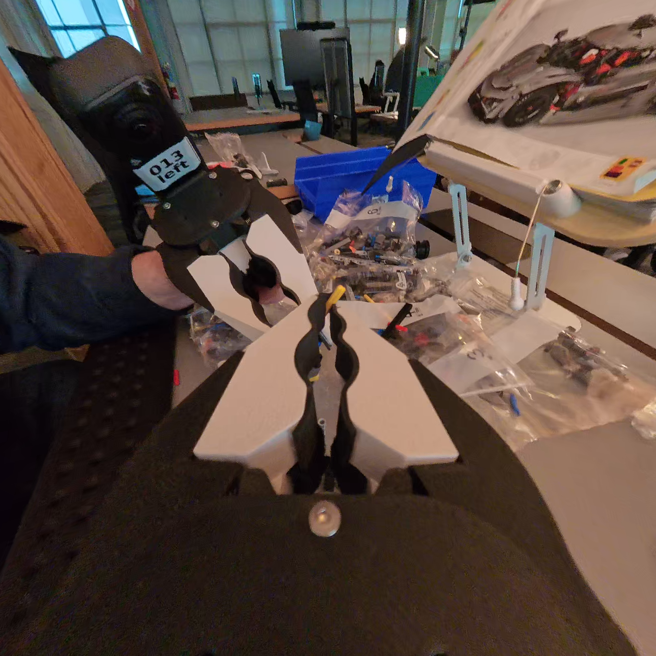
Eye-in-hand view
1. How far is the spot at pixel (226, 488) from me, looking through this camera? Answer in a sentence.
I'd estimate 5.8 cm.
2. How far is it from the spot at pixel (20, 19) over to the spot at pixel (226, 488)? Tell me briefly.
Looks like 615.5 cm.
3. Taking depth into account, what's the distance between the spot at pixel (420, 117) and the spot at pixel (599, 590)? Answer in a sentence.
They're about 58.8 cm apart.
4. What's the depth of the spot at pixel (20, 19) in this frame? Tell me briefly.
Roughly 330.0 cm.
